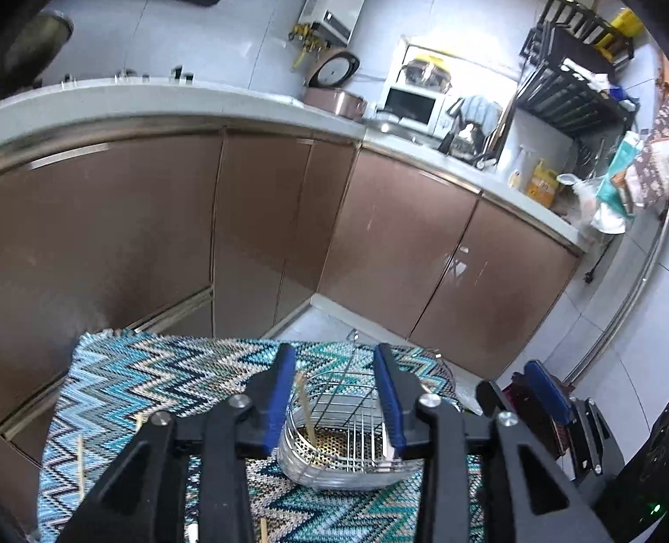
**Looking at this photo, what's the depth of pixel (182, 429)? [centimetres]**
About 6.3cm.

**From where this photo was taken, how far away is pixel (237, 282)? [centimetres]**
About 61.2cm.

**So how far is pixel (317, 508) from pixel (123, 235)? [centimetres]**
About 41.5cm.

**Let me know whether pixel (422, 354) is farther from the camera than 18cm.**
Yes.

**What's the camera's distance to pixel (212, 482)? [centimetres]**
About 4.4cm.

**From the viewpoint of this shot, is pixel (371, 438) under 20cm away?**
No.

